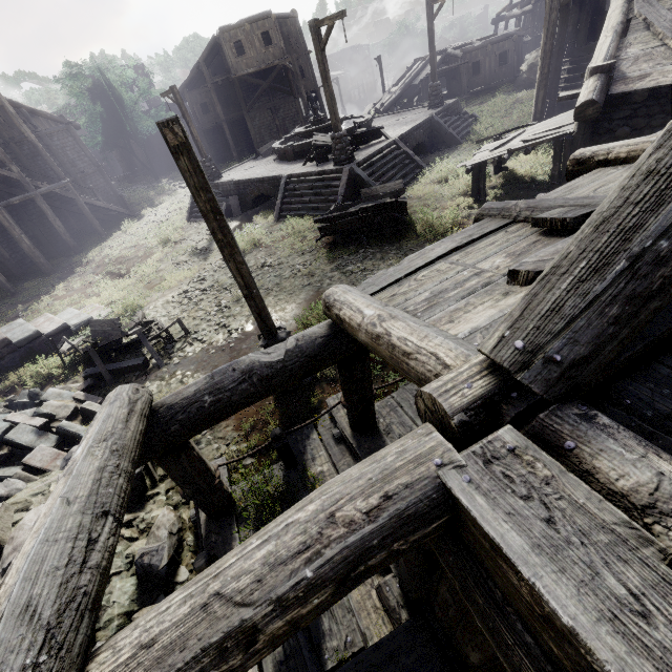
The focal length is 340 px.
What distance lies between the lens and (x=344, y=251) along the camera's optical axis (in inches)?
442

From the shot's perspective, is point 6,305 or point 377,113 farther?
point 377,113

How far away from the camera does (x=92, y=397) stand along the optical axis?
8203 millimetres

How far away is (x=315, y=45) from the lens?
12.4 m

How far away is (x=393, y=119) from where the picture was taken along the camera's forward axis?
69.1 ft

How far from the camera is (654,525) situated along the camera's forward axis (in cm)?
105

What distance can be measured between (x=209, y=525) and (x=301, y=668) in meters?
2.11

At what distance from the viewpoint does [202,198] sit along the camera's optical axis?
475 cm

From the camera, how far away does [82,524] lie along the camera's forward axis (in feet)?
5.65

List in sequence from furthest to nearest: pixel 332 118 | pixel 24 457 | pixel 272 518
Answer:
1. pixel 332 118
2. pixel 24 457
3. pixel 272 518

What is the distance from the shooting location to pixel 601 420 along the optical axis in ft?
4.30

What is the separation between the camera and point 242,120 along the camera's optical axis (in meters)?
35.6

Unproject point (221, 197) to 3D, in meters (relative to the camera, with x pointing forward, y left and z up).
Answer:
(19.34, 6.62, 7.95)

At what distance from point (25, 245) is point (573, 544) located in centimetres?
2595

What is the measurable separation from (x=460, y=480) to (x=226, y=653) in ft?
3.61

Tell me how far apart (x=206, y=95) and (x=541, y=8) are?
3354 centimetres

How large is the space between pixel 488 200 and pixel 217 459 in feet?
37.8

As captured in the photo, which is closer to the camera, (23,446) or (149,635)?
(149,635)

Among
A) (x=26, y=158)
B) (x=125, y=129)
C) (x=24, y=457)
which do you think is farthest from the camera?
(x=125, y=129)

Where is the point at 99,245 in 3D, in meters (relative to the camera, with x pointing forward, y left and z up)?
(21.97, 15.48, 5.94)

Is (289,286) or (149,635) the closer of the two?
(149,635)

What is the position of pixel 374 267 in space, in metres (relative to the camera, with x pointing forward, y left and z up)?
(10.00, -1.14, 2.05)

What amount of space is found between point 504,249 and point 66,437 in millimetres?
8785
